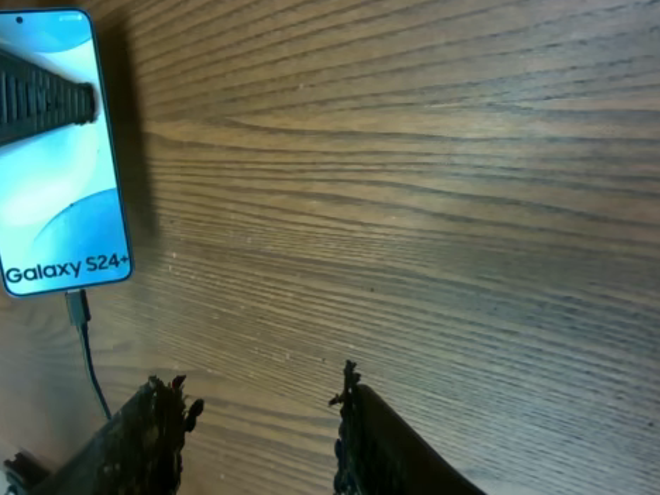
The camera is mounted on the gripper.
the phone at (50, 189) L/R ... left
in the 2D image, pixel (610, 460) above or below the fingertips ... below
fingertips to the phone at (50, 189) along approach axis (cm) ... 17
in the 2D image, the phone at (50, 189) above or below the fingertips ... above
